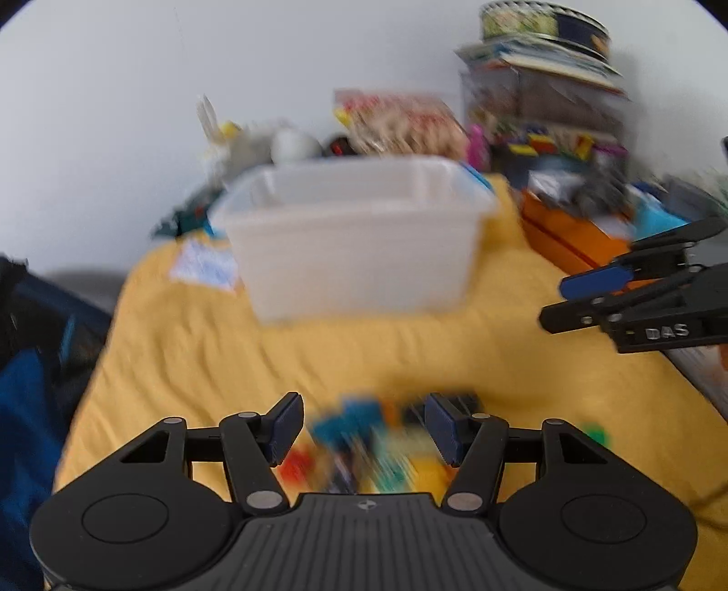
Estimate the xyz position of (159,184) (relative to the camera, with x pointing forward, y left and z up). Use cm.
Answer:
(63.3, 47.0, 32.0)

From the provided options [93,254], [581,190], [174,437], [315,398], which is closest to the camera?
[174,437]

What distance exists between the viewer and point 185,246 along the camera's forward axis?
462mm

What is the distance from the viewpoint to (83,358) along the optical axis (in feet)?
1.977

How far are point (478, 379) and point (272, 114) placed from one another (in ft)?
2.152

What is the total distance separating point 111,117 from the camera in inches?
19.51

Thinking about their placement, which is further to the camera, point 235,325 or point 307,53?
point 307,53

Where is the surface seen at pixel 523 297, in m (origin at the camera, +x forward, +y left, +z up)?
(0.384, -0.197, 0.032)

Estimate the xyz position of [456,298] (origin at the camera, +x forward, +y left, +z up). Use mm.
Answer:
(367, -103, 28)

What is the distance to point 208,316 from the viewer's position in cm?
38.0

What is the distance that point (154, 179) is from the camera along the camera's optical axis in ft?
2.044

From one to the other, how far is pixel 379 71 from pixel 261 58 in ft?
0.832

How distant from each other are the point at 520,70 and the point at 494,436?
1.915ft

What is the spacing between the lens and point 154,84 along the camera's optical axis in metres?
0.486

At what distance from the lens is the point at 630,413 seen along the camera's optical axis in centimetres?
23.2

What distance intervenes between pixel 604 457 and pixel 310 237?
28.2cm

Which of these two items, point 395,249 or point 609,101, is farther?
point 609,101

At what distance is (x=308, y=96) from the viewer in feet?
1.956

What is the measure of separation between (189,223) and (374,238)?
1.273 ft

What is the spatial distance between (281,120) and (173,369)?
503 millimetres

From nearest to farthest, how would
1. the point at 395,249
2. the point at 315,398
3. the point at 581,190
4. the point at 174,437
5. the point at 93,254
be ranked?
1. the point at 174,437
2. the point at 315,398
3. the point at 395,249
4. the point at 581,190
5. the point at 93,254

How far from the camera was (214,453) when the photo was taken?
88mm

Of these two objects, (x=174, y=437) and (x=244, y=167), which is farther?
(x=244, y=167)
